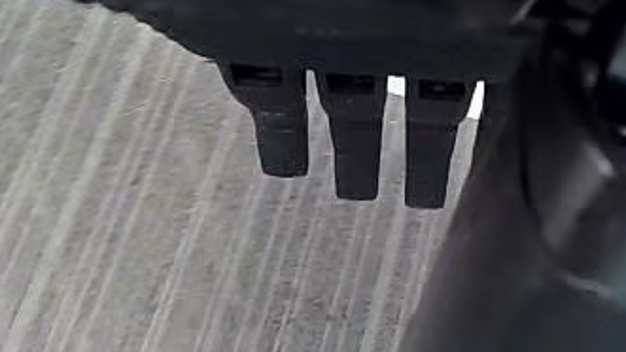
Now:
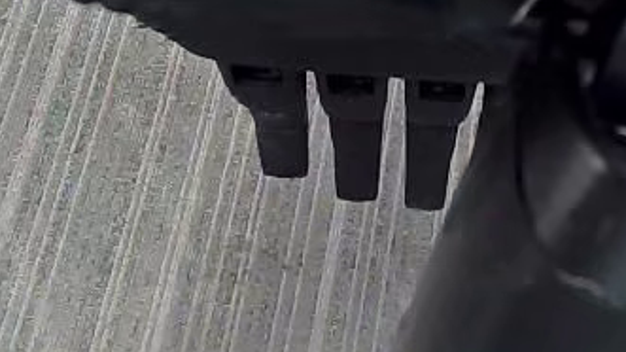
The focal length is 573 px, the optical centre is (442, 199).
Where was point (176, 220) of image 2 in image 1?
[226, 262]
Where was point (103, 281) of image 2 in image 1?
[146, 319]
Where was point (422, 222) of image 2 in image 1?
hidden
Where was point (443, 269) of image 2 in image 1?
on the gripper
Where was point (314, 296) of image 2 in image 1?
out of view
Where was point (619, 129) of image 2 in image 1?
on the gripper
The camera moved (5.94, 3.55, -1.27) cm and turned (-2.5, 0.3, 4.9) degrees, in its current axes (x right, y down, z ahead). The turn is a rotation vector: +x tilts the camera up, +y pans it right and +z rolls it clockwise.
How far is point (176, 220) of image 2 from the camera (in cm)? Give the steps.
Same point in image 1: (226, 262)
Lens distortion: small
Corrected for the turn = (226, 262) rotated by (2.5, -0.3, -4.9) degrees = (229, 255)
Parallax in x = 229 - 176 = 53 px
Pixels from centre = 229 - 442 = -213 px
Depth = (focal length × move right - pixels from centre × move ahead) / parallax = (573 × 5.94 - (-213) × (-1.27)) / 53 = (3403.62 - 270.51) / 53 = 3133.11 / 53 = 59.1 cm
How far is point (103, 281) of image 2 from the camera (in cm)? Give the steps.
Same point in image 1: (146, 319)
Lens distortion: small
Corrected for the turn = (146, 319) rotated by (2.5, -0.3, -4.9) degrees = (155, 318)
Parallax in x = 155 - 103 = 52 px
Pixels from centre = 155 - 442 = -287 px
Depth = (focal length × move right - pixels from centre × move ahead) / parallax = (573 × 5.94 - (-287) × (-1.27)) / 52 = (3403.62 - 364.49) / 52 = 3039.13 / 52 = 58.4 cm
